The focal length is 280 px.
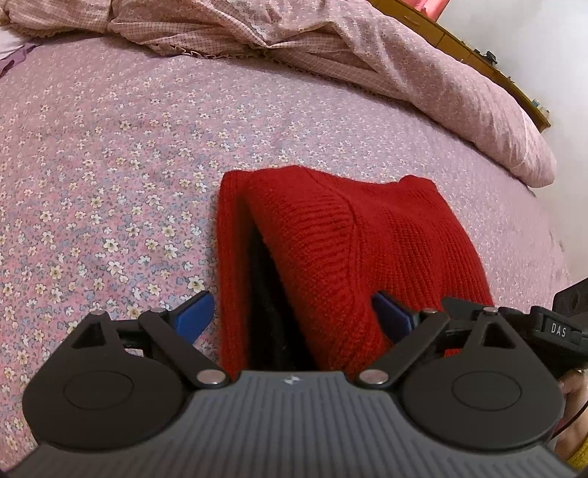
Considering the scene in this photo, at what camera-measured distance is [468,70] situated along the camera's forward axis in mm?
503

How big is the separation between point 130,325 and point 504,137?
2.745ft

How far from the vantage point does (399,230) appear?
17.6cm

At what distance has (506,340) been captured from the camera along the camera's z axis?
68 mm

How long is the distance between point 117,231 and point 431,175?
0.44 m

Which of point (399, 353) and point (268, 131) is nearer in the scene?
point (399, 353)

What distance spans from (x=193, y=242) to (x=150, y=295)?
5.3cm

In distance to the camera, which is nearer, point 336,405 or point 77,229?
point 336,405

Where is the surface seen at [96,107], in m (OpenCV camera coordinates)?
(-0.233, -0.153, 0.235)

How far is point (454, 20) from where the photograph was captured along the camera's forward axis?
5.408ft

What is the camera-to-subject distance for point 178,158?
0.24 metres

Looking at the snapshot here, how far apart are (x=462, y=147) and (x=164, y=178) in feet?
2.08

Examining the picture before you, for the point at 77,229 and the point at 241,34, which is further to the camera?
the point at 241,34

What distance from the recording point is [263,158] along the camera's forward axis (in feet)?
0.93

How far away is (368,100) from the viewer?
0.47 meters

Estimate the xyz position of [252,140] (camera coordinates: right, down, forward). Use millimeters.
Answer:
(-46, -110, 292)

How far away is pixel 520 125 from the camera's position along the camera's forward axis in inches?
23.05

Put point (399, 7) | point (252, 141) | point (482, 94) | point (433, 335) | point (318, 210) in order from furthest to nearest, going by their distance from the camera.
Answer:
point (399, 7) → point (482, 94) → point (252, 141) → point (318, 210) → point (433, 335)

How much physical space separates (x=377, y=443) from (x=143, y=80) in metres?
0.42

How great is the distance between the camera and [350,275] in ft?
0.45

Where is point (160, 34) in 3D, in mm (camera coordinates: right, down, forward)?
(-218, -330, 315)

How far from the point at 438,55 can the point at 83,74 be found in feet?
2.15

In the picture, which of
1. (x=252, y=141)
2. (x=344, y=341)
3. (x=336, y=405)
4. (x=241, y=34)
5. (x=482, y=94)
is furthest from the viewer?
(x=482, y=94)
